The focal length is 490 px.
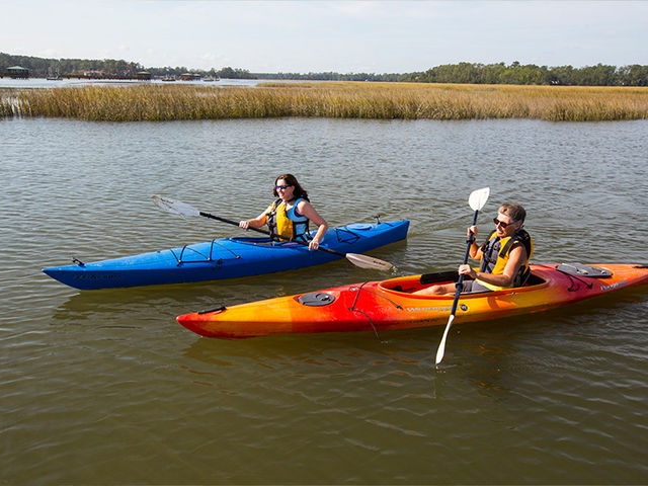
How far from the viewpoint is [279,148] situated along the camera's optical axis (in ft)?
48.5

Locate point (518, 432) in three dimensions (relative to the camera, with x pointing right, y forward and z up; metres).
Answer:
(1.35, 3.38, -1.31)

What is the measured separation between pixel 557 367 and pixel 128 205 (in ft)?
23.3

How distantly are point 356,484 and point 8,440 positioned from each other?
88.9 inches

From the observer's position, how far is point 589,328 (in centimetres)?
491

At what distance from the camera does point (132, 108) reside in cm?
1903

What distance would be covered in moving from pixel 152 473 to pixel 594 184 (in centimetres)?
1121

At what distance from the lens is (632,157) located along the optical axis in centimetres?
1437

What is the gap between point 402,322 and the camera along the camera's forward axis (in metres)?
4.60

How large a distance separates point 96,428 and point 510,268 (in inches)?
145

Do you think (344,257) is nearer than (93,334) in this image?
No

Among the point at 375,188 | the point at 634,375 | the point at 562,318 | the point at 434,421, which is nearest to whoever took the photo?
the point at 434,421

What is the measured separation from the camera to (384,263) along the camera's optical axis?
5790mm

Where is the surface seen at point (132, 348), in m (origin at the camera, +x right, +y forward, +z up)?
(-1.68, 4.22, -0.93)

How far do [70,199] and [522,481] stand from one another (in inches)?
327

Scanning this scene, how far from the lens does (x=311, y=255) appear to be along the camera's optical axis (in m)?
6.21

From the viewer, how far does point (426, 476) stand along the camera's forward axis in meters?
2.96

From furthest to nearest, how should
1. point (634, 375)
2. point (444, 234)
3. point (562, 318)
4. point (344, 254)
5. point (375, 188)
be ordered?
point (375, 188)
point (444, 234)
point (344, 254)
point (562, 318)
point (634, 375)

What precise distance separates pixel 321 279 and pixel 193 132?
13.0 metres

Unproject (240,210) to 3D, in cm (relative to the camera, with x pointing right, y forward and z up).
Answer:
(-147, 852, 58)

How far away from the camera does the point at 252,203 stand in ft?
29.5

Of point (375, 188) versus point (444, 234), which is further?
point (375, 188)

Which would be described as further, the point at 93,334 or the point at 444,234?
the point at 444,234
